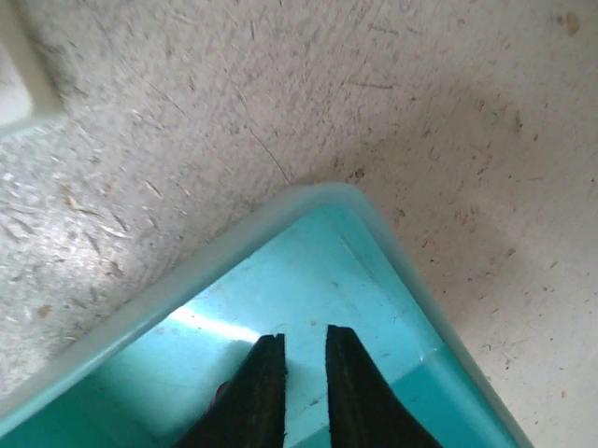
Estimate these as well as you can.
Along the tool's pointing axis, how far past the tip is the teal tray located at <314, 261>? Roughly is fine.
0.04 m
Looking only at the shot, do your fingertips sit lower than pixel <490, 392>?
no
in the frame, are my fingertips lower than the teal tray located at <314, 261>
yes
